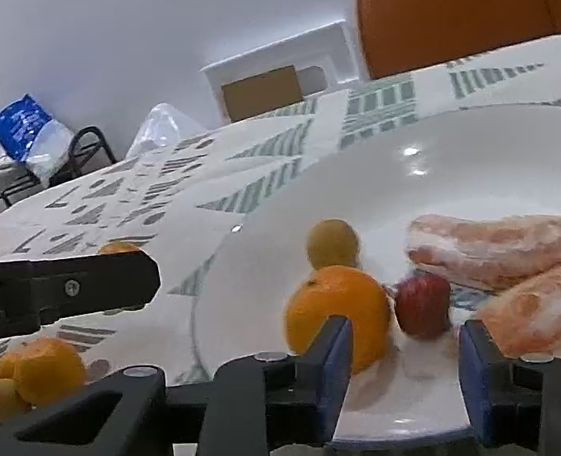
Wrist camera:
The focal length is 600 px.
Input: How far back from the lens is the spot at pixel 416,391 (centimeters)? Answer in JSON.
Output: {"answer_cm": 20.9}
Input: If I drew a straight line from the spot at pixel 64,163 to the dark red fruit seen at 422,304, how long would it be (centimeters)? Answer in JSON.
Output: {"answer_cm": 191.5}
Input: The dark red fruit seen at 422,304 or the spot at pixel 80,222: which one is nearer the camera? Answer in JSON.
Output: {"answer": "dark red fruit seen at 422,304"}
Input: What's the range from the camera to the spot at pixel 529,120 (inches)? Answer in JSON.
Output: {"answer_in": 10.8}
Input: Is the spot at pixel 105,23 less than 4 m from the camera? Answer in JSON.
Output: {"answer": true}
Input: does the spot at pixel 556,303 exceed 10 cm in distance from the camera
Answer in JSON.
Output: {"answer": true}
